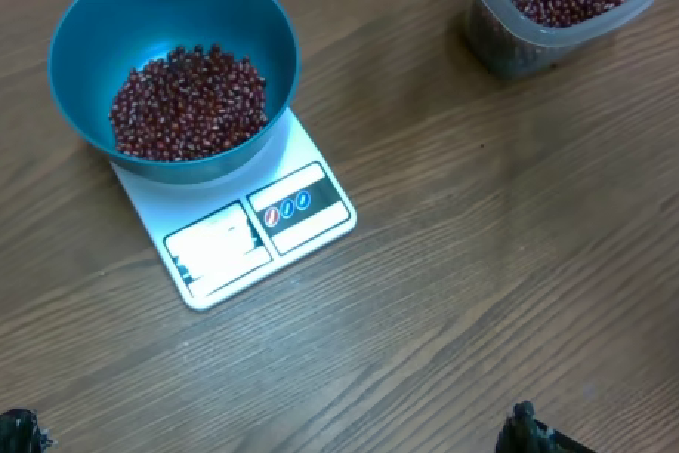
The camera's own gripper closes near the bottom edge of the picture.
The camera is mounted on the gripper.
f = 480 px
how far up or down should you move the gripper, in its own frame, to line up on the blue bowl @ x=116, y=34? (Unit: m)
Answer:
Move 0.071 m up.
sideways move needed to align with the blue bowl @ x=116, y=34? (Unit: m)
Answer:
Looks like 0.123 m to the left.
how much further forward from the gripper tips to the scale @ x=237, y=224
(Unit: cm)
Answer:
Still 28.0 cm.
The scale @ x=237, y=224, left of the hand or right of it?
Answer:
Left!
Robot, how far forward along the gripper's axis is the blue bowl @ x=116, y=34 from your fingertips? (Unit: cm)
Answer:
Around 33.3 cm to go.
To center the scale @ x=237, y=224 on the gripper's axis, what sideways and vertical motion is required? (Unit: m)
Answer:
Shift 0.031 m to the left and 0.063 m down.
